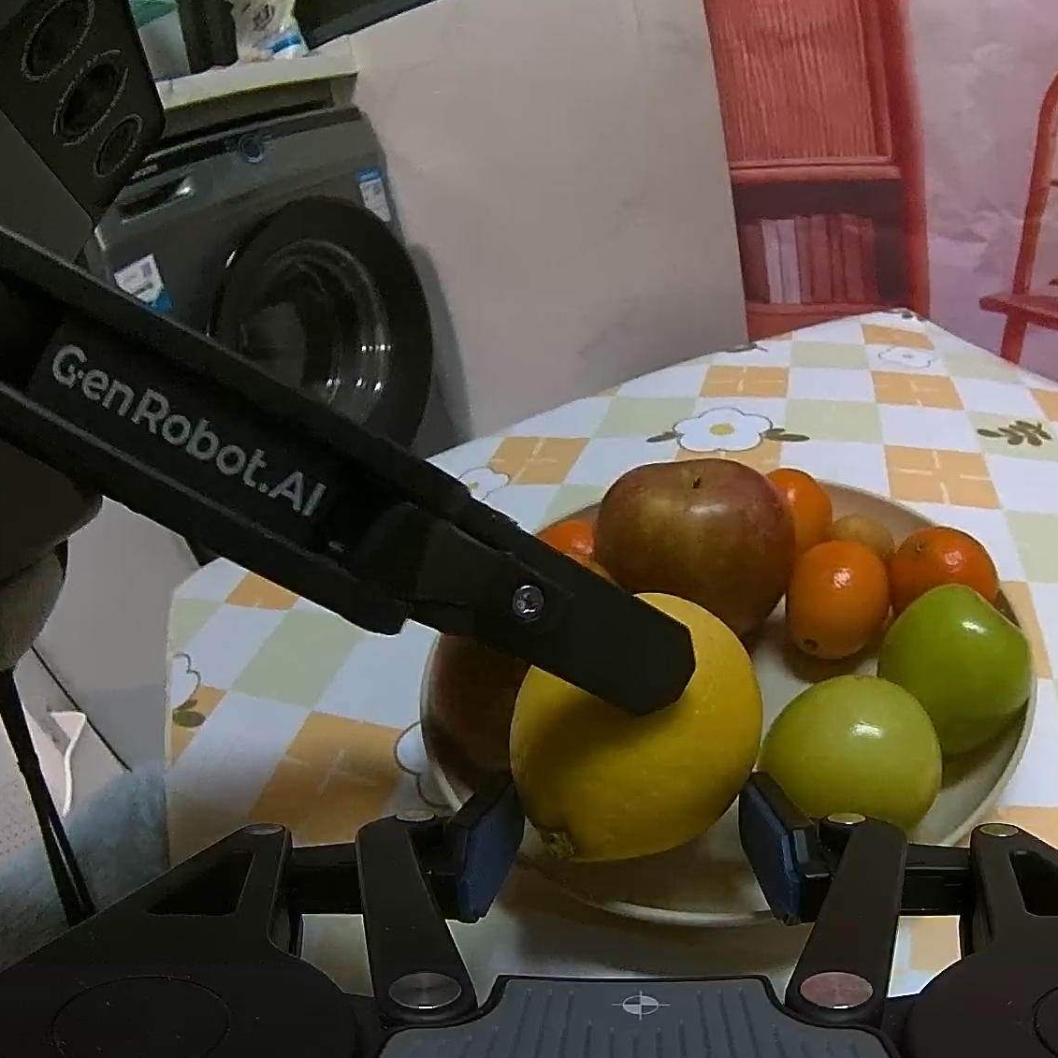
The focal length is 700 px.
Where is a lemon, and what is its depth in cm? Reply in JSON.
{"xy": [609, 785], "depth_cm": 12.0}
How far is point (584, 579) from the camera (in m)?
0.114
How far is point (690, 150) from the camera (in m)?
0.879
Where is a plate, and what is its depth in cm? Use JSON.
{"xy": [702, 882], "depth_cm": 17.3}
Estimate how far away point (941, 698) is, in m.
0.173
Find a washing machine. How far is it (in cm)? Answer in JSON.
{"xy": [261, 232], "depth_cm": 75.9}
